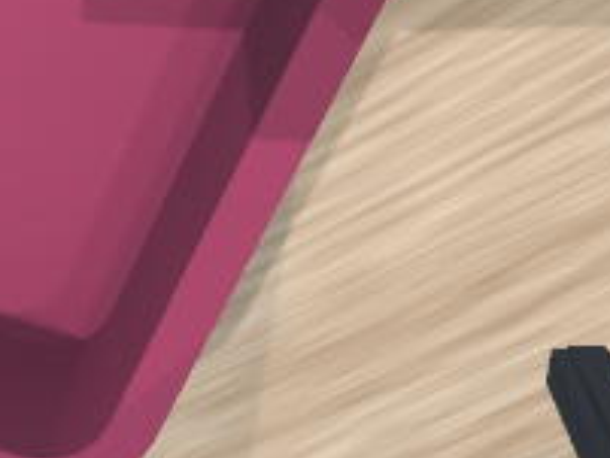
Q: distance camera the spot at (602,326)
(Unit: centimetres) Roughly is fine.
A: 23 centimetres from the camera.
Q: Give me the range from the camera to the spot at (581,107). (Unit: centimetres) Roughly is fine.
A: The depth is 20 centimetres.
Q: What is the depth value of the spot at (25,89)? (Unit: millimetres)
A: The camera is 186 millimetres from the spot at (25,89).
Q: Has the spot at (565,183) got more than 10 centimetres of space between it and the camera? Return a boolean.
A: True
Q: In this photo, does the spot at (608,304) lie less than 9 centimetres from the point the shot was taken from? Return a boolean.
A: False
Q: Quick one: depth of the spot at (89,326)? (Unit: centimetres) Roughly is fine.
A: Estimated at 21 centimetres.
